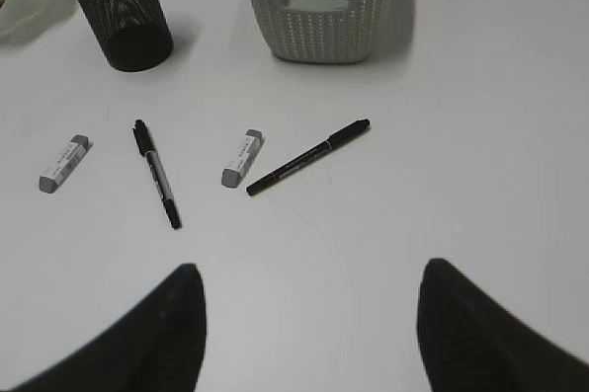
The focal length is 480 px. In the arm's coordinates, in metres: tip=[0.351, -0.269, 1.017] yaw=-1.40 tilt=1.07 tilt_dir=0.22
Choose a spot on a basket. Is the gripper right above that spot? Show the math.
Basket: at (314, 21)
Spot straight below the gripper: below the image
Error right in the image ≈ -0.005 m
Error up in the image ≈ 0.369 m
Image right, in the arm's axes = (cos(yaw), sin(yaw)) = (cos(-1.40), sin(-1.40)) = (0.170, -0.985)
Image up, in the arm's axes = (-sin(yaw), cos(yaw)) = (0.985, 0.170)
Move = error right * image right + error up * image up = -0.005 * (0.170, -0.985) + 0.369 * (0.985, 0.170) = (0.363, 0.068) m
New position = tip + move = (0.351, -0.269) + (0.363, 0.068) = (0.714, -0.201) m
Distance to move = sqrt(0.363^2 + 0.068^2) = 0.369 m
Lined up (within 0.02 m)? 0.369 >= 0.02, so no
